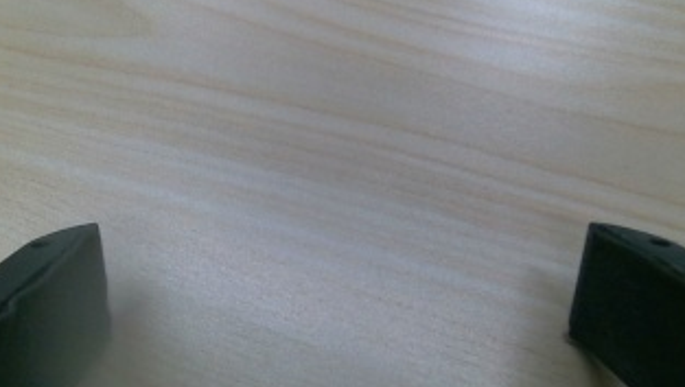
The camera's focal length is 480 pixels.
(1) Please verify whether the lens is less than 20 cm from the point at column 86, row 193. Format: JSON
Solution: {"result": true}
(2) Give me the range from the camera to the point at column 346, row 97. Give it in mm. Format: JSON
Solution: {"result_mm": 147}
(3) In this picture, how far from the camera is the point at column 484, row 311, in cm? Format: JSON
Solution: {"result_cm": 12.1}
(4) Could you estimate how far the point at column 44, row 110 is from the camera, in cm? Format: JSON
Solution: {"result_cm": 13.6}
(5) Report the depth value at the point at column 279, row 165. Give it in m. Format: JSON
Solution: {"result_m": 0.134}
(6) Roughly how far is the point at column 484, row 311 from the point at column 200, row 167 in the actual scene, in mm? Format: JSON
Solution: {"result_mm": 85}
